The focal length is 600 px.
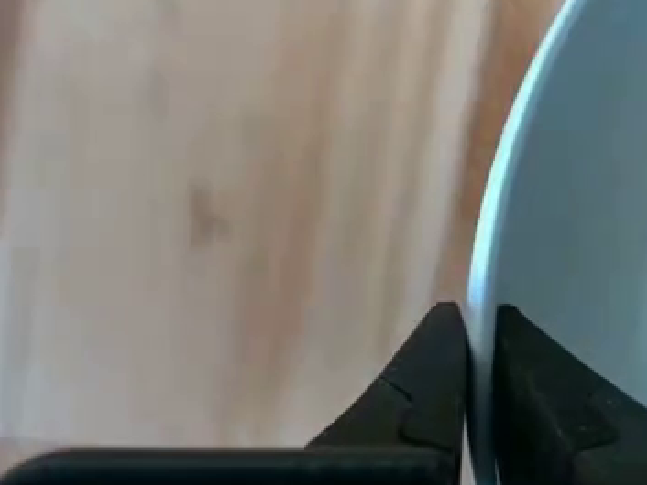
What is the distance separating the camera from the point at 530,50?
0.409 ft

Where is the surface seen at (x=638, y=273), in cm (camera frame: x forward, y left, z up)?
(11.3, -6.5, -0.7)

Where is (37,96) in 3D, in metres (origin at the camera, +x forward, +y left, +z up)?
(0.124, 0.054, 0.028)

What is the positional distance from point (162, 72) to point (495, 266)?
77mm

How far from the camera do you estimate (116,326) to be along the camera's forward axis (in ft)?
0.43

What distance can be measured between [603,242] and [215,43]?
8.7cm

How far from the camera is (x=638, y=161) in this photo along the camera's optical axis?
10.9cm

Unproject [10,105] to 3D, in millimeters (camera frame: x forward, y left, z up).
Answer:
(124, 59, 26)

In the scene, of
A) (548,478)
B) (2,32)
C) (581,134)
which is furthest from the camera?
(2,32)

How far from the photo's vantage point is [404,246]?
129 millimetres

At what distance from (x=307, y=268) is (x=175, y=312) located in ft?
0.09

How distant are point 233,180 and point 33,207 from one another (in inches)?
1.50

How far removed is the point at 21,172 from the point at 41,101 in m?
0.01

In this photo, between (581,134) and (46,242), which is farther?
(46,242)

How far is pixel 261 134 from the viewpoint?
0.412 ft

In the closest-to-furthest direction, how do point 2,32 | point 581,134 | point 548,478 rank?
point 548,478 → point 581,134 → point 2,32

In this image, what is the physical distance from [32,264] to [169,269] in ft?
0.08

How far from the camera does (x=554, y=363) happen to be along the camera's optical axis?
0.08 meters

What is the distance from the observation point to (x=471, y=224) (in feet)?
0.42

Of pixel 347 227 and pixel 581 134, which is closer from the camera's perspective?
pixel 581 134

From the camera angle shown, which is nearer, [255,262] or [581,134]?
[581,134]

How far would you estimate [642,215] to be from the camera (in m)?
0.11

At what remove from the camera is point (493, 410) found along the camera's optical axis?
8.5cm
